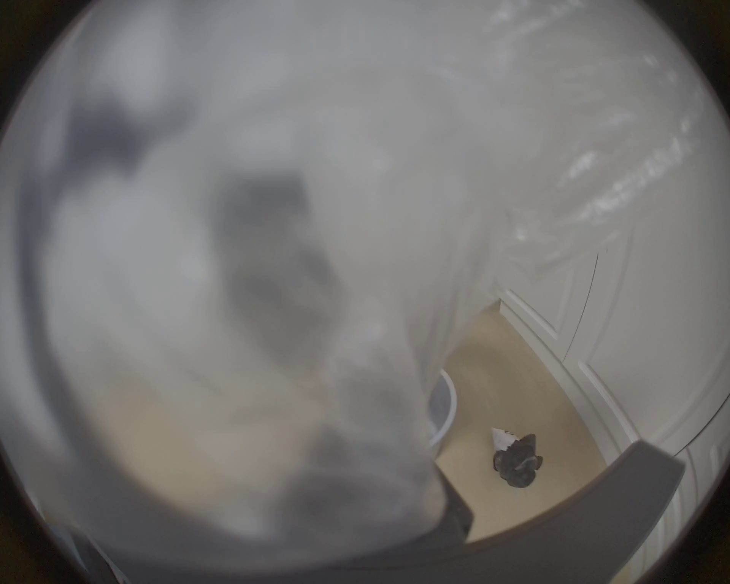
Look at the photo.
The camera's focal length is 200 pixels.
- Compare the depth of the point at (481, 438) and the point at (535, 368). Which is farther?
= point at (535, 368)
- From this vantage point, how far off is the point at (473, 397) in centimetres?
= 35.9
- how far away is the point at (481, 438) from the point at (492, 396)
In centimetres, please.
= 9.8
